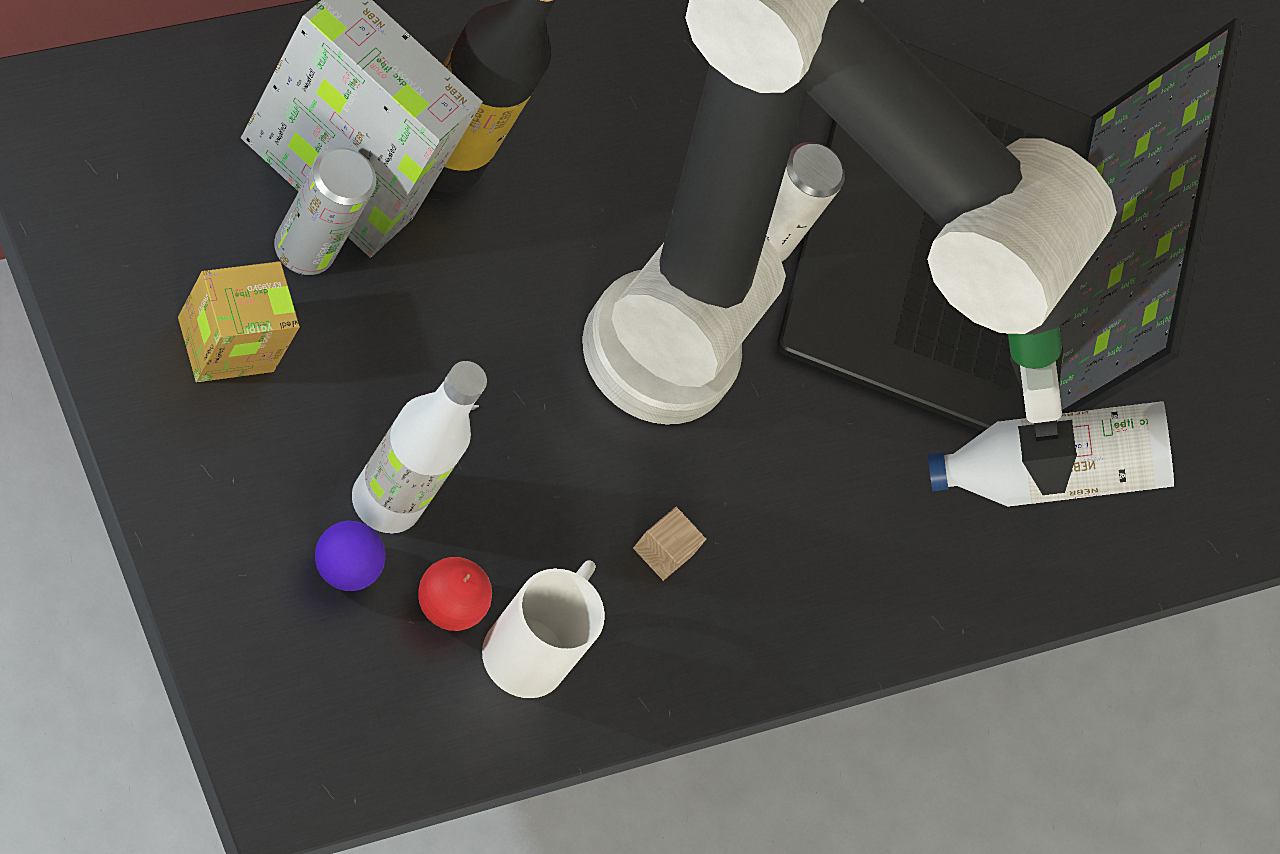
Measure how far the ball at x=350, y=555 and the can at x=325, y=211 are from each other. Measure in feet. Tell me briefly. I get 0.9 feet.
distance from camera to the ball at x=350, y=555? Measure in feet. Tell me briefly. About 11.4 feet.
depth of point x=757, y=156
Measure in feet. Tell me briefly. Somewhere near 11.1 feet.
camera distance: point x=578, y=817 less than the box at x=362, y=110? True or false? False.
